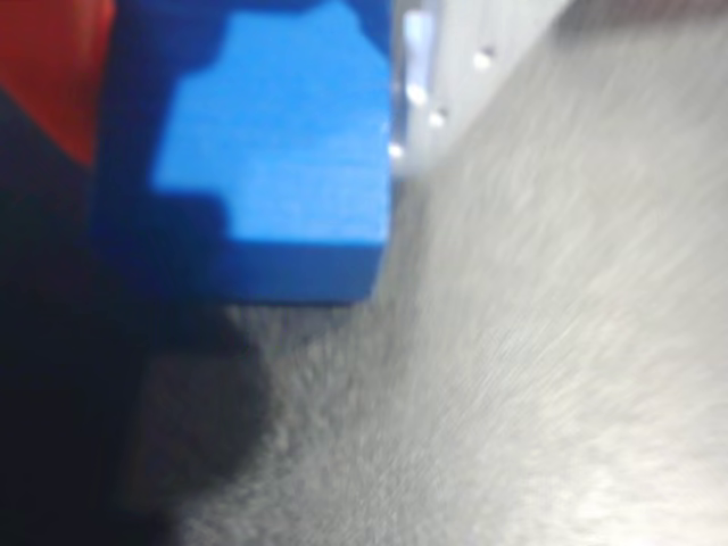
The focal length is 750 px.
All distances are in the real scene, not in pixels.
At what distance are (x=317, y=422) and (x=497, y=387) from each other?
2.7 centimetres

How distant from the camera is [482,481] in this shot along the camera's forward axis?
0.11 meters

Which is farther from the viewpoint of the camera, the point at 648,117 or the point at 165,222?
the point at 648,117

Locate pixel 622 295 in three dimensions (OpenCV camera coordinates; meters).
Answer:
(0.036, 0.004, 0.113)

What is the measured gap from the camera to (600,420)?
108mm

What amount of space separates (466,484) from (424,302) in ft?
0.09

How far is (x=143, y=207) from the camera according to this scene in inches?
3.52

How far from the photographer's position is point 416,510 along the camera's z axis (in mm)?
105

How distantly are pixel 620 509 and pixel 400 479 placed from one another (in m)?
0.03

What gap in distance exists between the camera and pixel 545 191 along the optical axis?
117mm

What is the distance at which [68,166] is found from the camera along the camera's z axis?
114 millimetres

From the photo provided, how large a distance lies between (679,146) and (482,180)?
0.109 ft

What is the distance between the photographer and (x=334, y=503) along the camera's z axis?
105 millimetres

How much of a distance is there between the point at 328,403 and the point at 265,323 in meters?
0.01

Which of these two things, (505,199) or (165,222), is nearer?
(165,222)

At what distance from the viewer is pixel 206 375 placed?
0.11 meters

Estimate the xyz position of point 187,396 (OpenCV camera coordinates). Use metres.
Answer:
(-0.030, 0.019, 0.109)

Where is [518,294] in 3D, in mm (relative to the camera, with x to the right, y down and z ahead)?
(19, 4, 113)

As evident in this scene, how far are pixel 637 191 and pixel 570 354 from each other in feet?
0.09

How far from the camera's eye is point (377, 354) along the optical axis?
11.1cm

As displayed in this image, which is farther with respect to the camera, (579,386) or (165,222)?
(579,386)
